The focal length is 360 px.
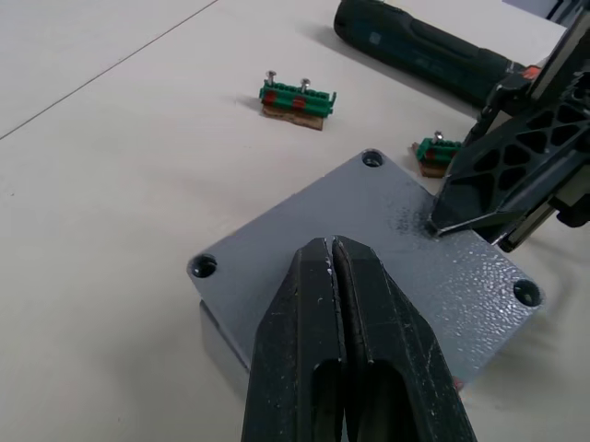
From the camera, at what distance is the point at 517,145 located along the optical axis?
0.12 meters

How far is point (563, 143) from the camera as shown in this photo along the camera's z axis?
0.398 feet

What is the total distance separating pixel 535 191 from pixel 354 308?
0.291ft

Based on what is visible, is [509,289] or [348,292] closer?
[348,292]

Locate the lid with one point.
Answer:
[304, 211]

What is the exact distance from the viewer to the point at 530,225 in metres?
0.16

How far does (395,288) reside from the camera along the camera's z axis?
72 mm

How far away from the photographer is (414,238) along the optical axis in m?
0.11

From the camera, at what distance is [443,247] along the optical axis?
113 mm

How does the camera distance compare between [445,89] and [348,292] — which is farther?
[445,89]

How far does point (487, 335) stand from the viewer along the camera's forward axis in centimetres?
9.9

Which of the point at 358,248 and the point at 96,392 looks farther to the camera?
the point at 96,392

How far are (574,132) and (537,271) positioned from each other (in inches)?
4.36

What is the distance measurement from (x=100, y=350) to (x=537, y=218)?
18.8 cm

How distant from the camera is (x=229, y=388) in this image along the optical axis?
0.14 metres

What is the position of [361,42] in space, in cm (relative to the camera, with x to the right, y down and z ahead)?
(5.7, -15.0, 30.9)

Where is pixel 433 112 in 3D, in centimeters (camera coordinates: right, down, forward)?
(11.0, -8.4, 28.8)

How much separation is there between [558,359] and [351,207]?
13.8 centimetres
